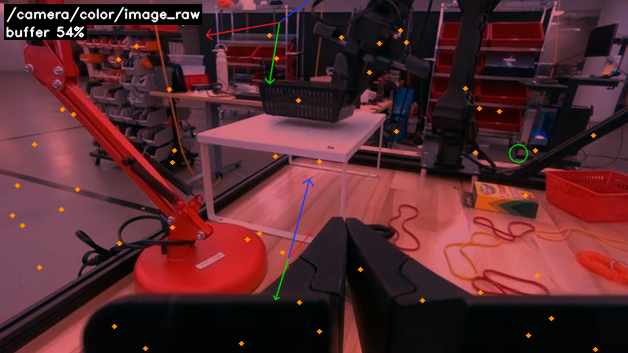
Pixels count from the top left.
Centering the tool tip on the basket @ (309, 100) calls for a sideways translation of 2.3 cm left.
